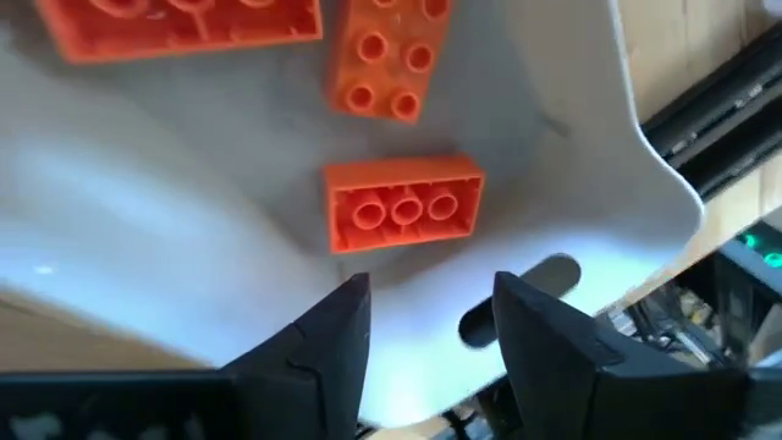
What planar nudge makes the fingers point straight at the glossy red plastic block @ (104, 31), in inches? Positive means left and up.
[3.4, 2.6]

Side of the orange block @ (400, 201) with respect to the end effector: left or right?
left

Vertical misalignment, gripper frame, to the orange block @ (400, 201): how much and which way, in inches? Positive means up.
0.3

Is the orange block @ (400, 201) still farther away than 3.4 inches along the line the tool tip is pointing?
no

